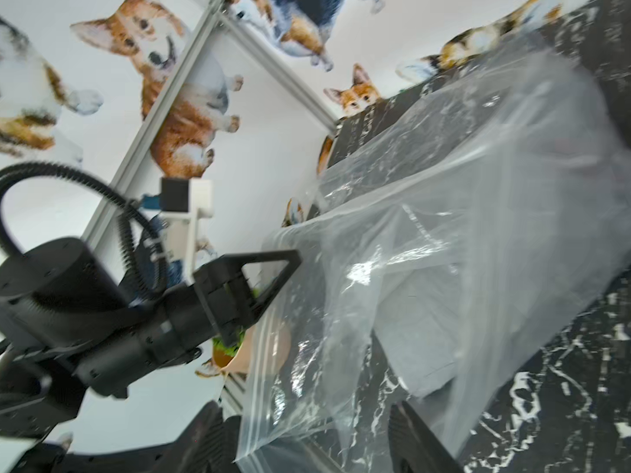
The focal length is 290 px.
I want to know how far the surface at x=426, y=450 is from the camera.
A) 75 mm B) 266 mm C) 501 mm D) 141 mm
A

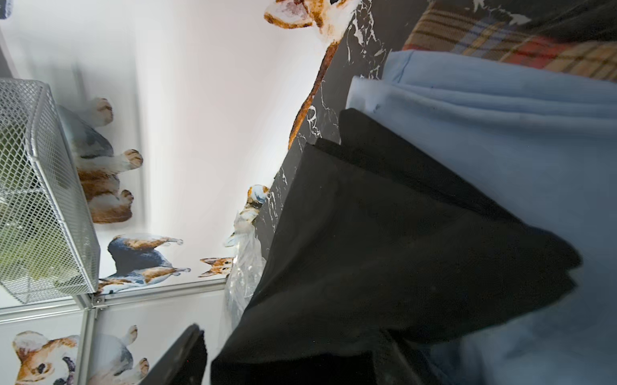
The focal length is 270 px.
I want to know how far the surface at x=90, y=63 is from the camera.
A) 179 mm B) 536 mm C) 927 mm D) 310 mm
D

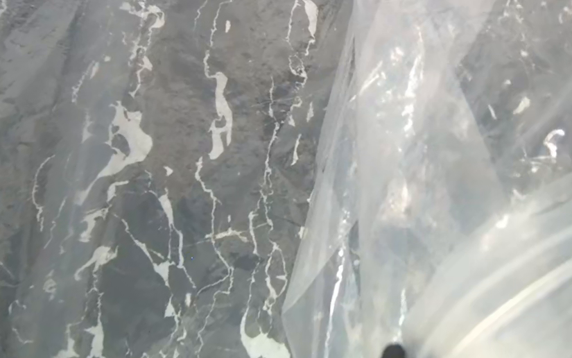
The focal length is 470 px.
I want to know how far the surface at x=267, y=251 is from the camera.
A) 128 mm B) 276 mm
B

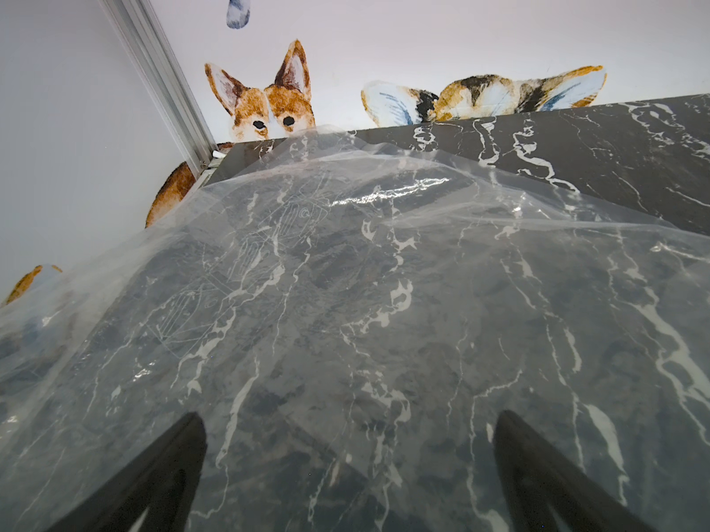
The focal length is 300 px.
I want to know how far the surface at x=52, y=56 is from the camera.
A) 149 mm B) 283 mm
B

